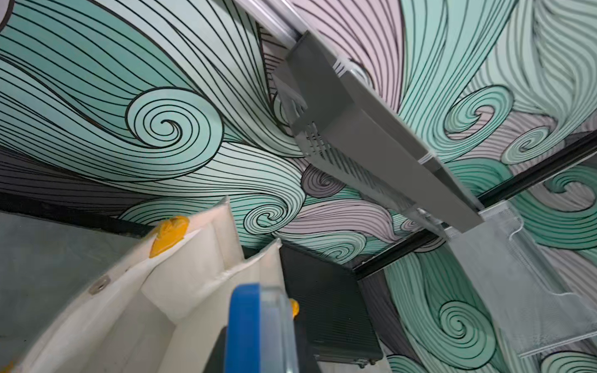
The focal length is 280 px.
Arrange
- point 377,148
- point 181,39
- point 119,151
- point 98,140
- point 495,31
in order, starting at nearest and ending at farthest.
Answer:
point 377,148
point 181,39
point 98,140
point 119,151
point 495,31

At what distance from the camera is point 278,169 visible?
0.494m

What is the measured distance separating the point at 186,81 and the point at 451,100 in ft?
1.386

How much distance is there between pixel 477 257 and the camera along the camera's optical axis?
2.395 ft

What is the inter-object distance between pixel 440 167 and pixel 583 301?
0.376 metres

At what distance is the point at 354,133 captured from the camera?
0.793 feet

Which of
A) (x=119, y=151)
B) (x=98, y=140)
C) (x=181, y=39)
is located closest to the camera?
(x=181, y=39)

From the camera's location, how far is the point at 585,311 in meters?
0.619

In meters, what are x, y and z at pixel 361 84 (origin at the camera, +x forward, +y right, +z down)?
(0.352, 0.074, -0.117)

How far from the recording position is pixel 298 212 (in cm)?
62.0

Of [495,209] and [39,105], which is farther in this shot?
[495,209]

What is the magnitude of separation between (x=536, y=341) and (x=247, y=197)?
637mm

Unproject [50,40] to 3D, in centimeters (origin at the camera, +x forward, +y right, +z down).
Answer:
(23.9, -24.3, -13.5)

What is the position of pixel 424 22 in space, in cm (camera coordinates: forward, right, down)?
(36.8, 15.3, -19.2)

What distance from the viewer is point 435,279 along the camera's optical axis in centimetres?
83.7

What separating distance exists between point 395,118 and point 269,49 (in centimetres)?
20.8

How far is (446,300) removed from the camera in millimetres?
809

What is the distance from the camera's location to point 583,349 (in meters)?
0.652

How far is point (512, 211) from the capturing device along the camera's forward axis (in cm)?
70.8

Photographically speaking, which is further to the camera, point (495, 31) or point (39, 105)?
point (495, 31)

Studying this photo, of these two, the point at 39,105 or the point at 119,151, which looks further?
the point at 119,151

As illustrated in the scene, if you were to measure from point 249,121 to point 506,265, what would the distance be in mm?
656

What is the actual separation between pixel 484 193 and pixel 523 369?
1.211 feet
